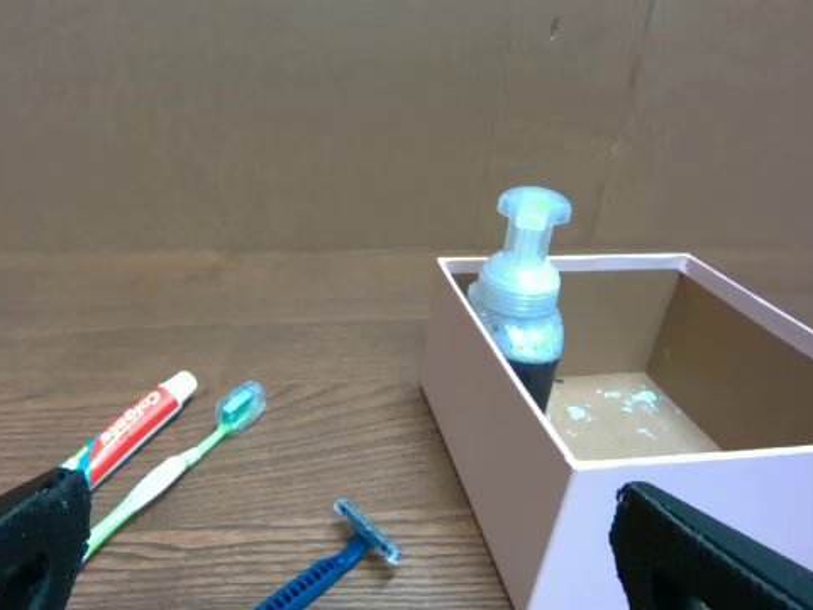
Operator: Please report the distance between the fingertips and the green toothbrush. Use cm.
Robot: 26.7 centimetres.
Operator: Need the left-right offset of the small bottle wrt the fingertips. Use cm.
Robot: Right: 8.3 centimetres.
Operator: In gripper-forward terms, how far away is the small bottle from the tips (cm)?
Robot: 18.2 centimetres.
